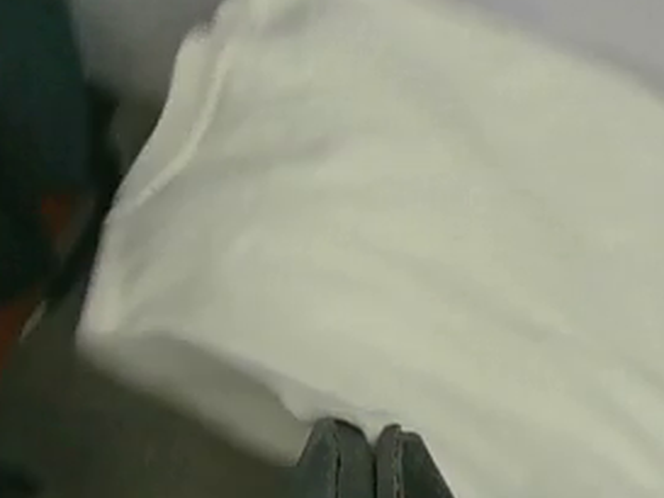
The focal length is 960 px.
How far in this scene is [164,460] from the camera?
20.33 inches

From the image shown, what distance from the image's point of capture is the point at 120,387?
53.2cm

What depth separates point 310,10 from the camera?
503 millimetres

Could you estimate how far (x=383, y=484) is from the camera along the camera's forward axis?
114 millimetres

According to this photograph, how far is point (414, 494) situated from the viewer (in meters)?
0.109

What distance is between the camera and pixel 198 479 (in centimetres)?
51.5

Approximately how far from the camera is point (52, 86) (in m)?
0.522

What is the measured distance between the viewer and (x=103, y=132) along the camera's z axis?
59.6cm
